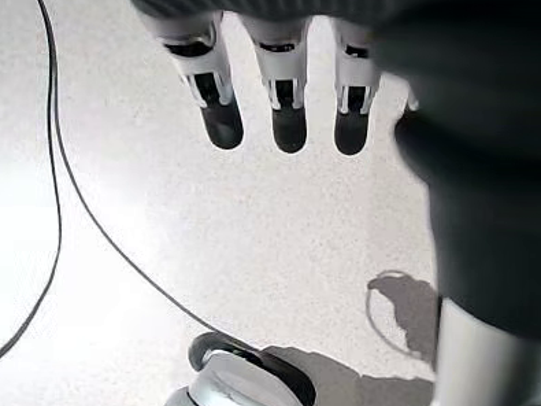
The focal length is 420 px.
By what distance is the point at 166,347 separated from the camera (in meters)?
0.601

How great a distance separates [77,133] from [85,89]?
0.224 ft

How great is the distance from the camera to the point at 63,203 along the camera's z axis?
634 mm

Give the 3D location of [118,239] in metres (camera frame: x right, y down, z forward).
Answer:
(-0.217, 0.055, 0.635)

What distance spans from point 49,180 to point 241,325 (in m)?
0.335

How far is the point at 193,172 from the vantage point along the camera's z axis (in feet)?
2.219

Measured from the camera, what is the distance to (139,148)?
670mm

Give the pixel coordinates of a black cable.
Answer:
(55, 173)

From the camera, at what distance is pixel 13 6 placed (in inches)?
27.71

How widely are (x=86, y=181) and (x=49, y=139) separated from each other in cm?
7.3

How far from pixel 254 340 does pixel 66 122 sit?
41.5cm

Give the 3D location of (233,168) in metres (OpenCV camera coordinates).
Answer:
(-0.057, -0.054, 0.699)

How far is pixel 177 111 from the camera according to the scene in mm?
689

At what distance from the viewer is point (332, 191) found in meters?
0.720

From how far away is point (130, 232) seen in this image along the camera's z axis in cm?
64.0
